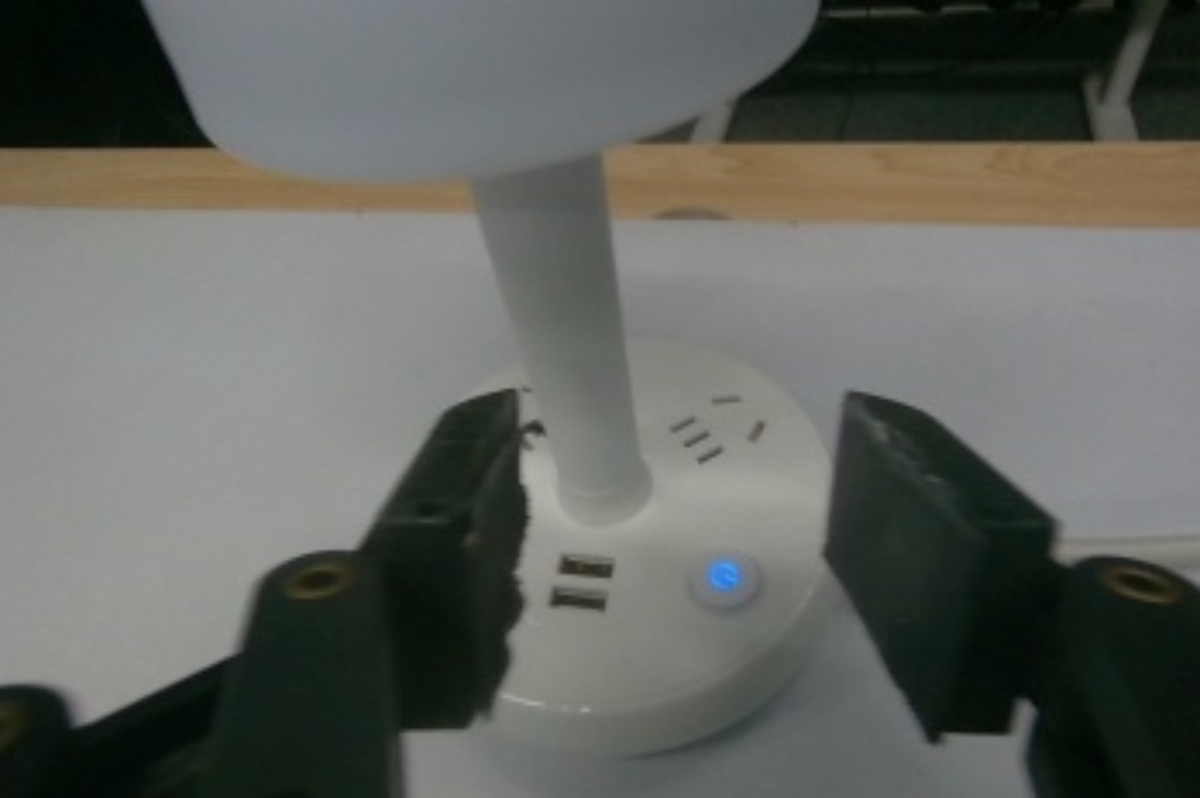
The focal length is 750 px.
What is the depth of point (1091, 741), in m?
0.06
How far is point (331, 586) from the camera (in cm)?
6.8
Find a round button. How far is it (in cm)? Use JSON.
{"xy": [723, 576], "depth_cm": 16.9}
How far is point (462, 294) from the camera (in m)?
0.30
